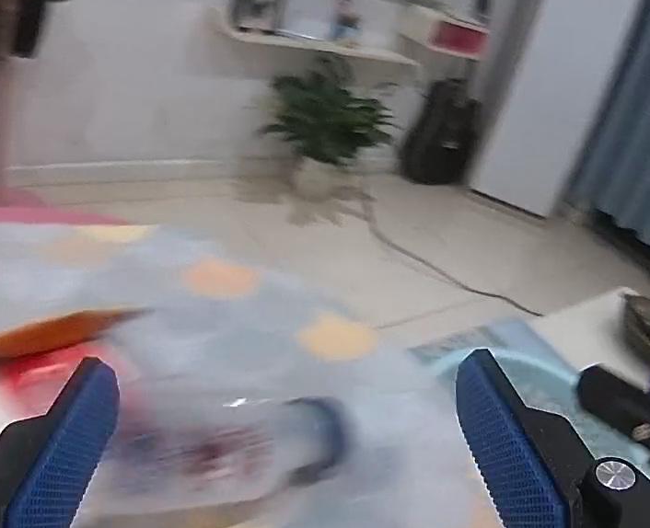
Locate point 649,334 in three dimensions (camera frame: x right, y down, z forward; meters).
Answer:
(0.738, 0.171, 1.134)

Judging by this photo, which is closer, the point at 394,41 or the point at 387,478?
the point at 387,478

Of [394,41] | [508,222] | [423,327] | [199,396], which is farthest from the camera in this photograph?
[508,222]

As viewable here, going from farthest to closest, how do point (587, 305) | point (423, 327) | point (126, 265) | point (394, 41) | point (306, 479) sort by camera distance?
point (394, 41), point (423, 327), point (587, 305), point (126, 265), point (306, 479)

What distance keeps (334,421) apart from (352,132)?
1839 millimetres

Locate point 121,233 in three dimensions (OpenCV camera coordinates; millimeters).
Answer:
(-153, -22, 406)

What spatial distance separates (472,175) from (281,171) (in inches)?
40.81

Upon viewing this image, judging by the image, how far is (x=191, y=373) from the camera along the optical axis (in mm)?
326

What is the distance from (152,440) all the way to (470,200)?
267.4 cm

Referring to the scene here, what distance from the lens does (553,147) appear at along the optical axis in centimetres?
256.2

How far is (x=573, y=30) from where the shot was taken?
2278 mm

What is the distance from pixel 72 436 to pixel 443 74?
267.1cm

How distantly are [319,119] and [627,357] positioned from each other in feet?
4.36

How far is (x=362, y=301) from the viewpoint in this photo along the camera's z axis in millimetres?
1763

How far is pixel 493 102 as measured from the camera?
2.73m

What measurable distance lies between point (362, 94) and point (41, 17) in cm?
141.5

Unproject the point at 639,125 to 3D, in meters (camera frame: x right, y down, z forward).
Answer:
(1.609, -0.668, 2.502)

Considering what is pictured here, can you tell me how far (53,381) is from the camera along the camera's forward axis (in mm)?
241

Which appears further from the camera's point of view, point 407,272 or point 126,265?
point 407,272

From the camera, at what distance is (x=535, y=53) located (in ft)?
7.78

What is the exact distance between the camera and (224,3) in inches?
67.93

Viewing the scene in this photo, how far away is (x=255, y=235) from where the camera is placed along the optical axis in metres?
1.89
